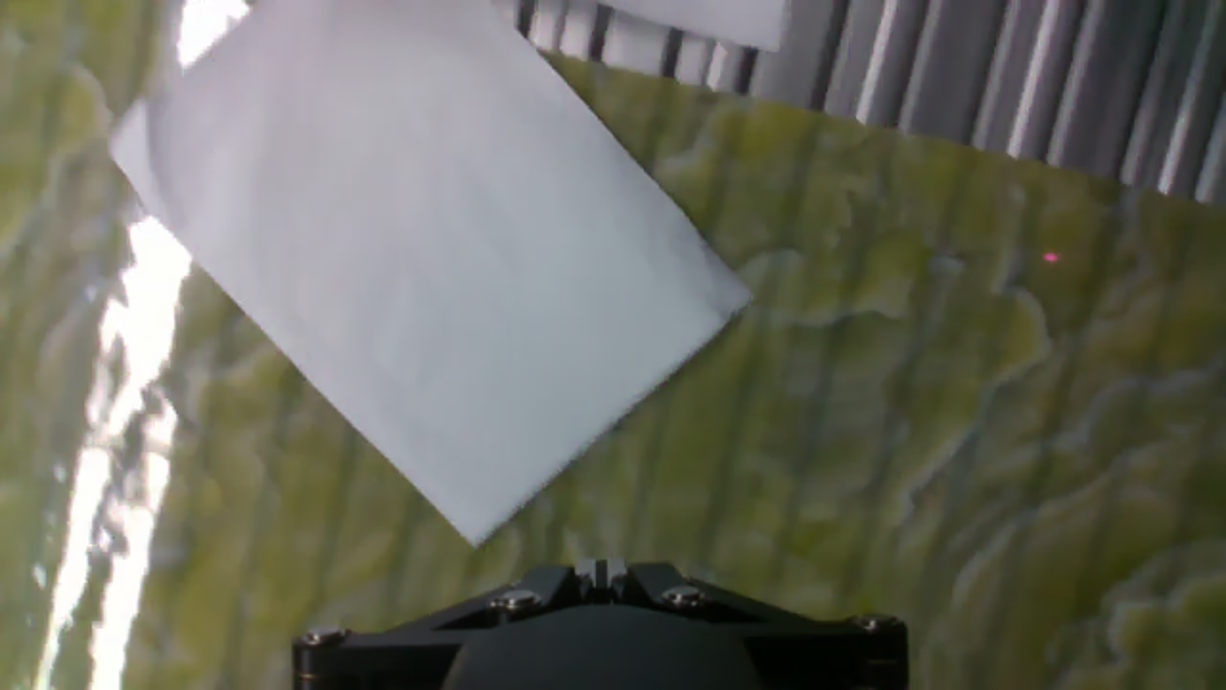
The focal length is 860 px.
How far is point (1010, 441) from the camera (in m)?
0.456
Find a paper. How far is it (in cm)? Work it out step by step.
Location: (376, 169)
Opposite edges: (284, 349), (569, 90)
Size in the image = √((569 − 284)² + (349 − 90)²) = 385 px
Real size ≈ 20.0 cm
Depth = focal length × real size ÷ size in the image = 860 × 20.0 ÷ 385 = 44.7 cm
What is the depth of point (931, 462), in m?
0.456
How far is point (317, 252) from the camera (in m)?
0.450
